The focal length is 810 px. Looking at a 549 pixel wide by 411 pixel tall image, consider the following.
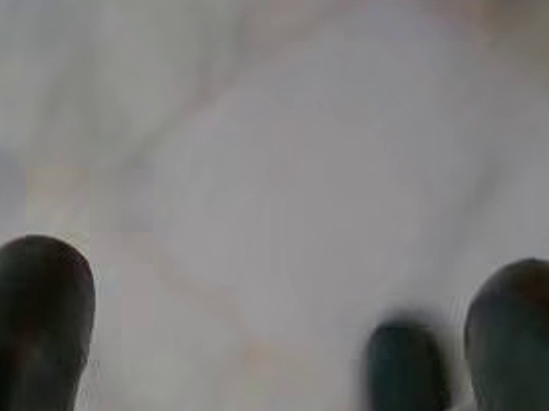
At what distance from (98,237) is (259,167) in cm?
14.3

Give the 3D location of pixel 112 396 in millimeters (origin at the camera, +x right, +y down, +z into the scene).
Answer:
(-133, 155, 645)

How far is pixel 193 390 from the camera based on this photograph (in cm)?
64.3

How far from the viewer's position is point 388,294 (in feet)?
2.122

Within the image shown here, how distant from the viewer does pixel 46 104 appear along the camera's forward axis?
0.666 m

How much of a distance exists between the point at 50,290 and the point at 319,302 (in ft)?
1.854

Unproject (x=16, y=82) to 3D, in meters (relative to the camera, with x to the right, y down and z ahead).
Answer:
(-0.214, -0.102, 0.668)

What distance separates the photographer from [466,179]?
0.661 metres

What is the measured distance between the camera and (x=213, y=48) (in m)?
0.666

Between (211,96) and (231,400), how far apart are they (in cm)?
24.6

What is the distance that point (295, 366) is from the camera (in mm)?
643

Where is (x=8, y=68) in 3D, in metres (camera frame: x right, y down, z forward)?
(-0.221, -0.114, 0.669)

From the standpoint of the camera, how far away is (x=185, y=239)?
653 mm

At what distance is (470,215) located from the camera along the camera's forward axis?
655 mm

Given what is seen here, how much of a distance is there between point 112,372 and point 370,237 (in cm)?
23.5

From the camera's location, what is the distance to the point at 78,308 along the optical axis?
0.317 feet
